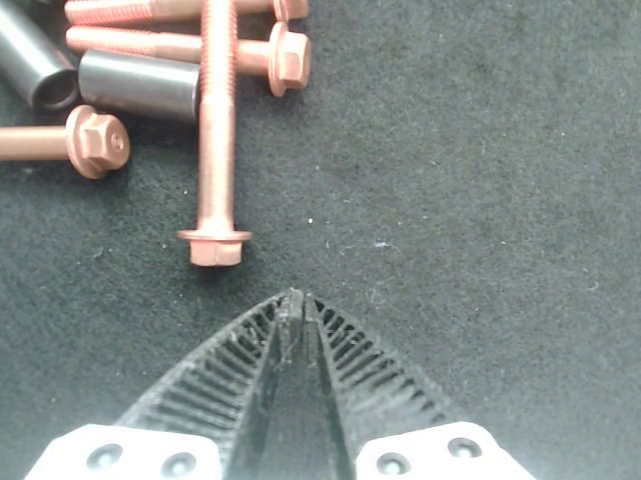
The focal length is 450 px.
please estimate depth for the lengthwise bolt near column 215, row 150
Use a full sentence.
The scene depth at the lengthwise bolt near column 215, row 150 is 146mm.

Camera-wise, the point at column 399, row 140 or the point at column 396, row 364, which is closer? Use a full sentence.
Looking at the point at column 399, row 140 and the point at column 396, row 364, the camera sits closer to the point at column 396, row 364.

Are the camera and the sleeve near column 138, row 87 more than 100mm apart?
Yes.

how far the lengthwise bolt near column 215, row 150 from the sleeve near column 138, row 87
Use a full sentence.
Measured in 3D, the distance from the lengthwise bolt near column 215, row 150 to the sleeve near column 138, row 87 is 32mm.

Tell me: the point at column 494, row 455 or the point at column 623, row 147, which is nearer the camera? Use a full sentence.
Looking at the point at column 494, row 455 and the point at column 623, row 147, the camera sits closer to the point at column 494, row 455.

